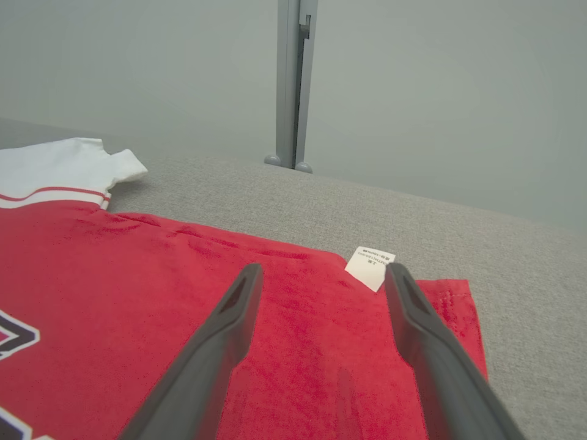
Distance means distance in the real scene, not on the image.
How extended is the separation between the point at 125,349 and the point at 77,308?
40mm

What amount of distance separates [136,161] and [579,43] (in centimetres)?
61.5

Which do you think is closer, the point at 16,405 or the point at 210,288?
the point at 16,405

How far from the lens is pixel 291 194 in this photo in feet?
0.962

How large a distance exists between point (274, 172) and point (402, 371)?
25.0cm

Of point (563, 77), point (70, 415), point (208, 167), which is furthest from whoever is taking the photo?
point (563, 77)

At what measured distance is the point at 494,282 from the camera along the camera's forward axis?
0.207 m

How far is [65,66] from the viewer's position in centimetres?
71.2

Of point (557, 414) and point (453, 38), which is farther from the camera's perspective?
point (453, 38)

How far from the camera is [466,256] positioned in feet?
0.762

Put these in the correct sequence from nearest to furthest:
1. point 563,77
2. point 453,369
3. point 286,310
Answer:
1. point 453,369
2. point 286,310
3. point 563,77

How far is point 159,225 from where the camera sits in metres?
0.214

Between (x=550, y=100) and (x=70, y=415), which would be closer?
(x=70, y=415)

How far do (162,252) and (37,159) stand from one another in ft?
0.642

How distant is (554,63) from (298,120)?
0.442 meters

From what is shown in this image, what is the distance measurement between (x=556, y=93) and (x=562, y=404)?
52.6 cm

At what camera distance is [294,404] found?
124mm

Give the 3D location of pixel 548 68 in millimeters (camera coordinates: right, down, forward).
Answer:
(397, -239, 447)

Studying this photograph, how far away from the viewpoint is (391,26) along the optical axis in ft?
1.615

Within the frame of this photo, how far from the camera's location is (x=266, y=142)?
0.675 metres

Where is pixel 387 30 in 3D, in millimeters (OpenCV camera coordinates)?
(152, -305, 497)

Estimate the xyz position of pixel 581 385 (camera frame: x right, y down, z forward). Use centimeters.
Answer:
(15.8, 9.1, 14.2)

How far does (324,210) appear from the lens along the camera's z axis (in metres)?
0.270
